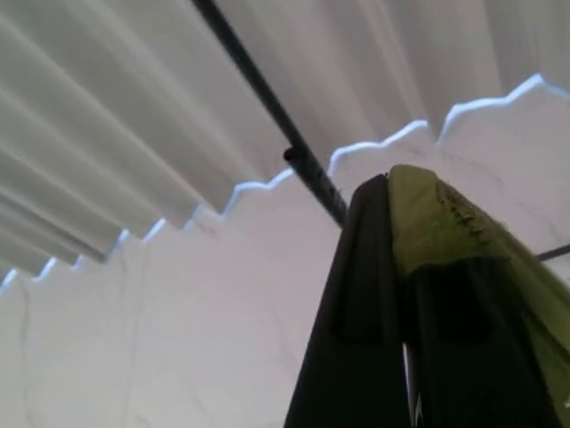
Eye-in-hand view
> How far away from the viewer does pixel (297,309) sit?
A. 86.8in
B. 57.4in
B
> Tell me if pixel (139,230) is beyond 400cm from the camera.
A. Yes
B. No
B
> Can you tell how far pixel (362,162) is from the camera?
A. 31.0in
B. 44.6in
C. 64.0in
C
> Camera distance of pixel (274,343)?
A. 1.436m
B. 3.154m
A
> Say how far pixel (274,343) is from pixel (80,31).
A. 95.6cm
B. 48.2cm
A
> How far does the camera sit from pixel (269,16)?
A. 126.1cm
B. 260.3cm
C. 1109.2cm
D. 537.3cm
A
